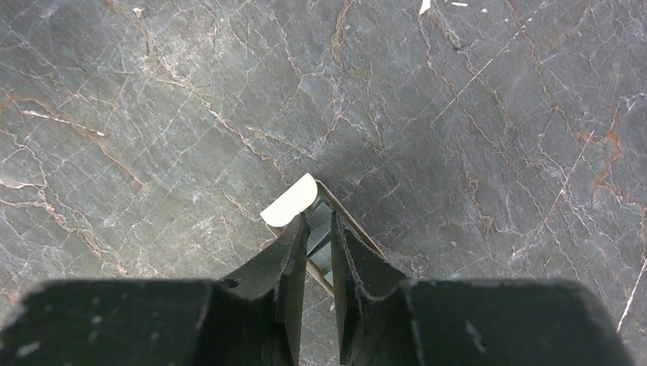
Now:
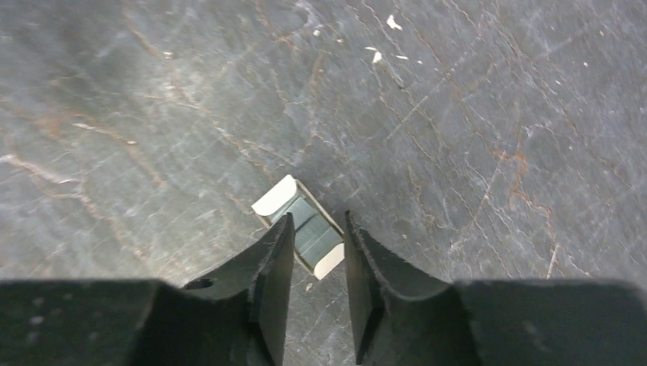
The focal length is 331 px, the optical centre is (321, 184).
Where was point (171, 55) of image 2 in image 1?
[142, 12]
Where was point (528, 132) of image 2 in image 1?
[628, 104]
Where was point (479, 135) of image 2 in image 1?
[560, 111]
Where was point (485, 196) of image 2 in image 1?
[561, 191]
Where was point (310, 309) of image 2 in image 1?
[335, 332]
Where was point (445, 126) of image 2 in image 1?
[514, 101]
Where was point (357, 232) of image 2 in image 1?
on the gripper
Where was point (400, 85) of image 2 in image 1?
[455, 45]
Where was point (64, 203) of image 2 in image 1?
[24, 213]
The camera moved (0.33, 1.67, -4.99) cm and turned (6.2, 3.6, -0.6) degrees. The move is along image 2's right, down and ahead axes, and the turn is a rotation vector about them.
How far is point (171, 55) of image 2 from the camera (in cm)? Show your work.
In image 1: (142, 12)
Lens distortion: small
Without the rotation = (142, 12) rotated by (-6.2, -3.6, 0.6) degrees = (126, 48)
Parallax in x = 126 - 171 = -45 px
Pixels from centre = 126 - 321 = -195 px
Depth = (focal length * move right - pixels from centre * move ahead) / parallax = (331 * 0.33 - (-195) * (-4.99)) / (-45) = (109.23 - 973.05) / (-45) = -863.82 / (-45) = 19.2 cm
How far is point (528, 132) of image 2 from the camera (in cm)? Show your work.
In image 1: (628, 104)
Lens distortion: small
Without the rotation = (628, 104) rotated by (-6.2, -3.6, 0.6) degrees = (587, 147)
Parallax in x = 587 - 528 = 59 px
Pixels from centre = 587 - 321 = 266 px
Depth = (focal length * move right - pixels from centre * move ahead) / parallax = (331 * 0.33 - 266 * (-4.99)) / 59 = (109.23 - (-1327.34)) / 59 = 1436.57 / 59 = 24.3 cm
